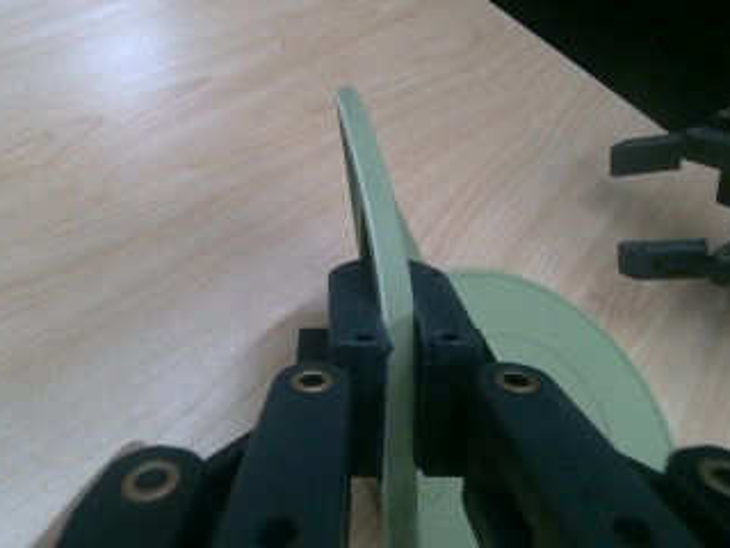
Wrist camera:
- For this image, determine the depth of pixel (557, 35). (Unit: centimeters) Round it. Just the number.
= 59
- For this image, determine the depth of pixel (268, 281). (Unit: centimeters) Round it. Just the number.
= 23
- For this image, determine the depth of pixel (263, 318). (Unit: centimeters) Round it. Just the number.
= 22
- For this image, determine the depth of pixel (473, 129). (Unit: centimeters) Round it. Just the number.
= 35
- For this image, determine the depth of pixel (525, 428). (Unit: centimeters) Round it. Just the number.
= 6
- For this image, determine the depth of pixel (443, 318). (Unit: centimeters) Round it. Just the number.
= 9
